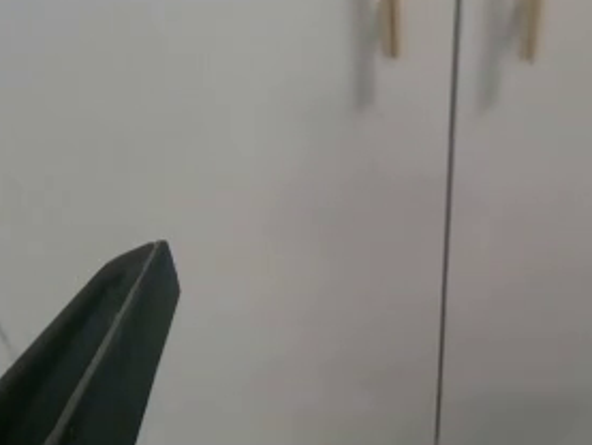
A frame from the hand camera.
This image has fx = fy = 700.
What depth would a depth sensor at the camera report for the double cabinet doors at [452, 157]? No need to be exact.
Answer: 476 mm.
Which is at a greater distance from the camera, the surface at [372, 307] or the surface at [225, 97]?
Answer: The surface at [372, 307].
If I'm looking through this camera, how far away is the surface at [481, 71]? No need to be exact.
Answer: 435 mm.
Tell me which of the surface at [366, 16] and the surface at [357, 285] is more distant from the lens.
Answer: The surface at [357, 285].
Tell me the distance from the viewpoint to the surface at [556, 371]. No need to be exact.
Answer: 600 mm.
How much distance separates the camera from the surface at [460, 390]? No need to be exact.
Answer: 629 mm.
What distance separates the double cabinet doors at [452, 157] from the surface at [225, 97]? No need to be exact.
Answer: 156 mm.
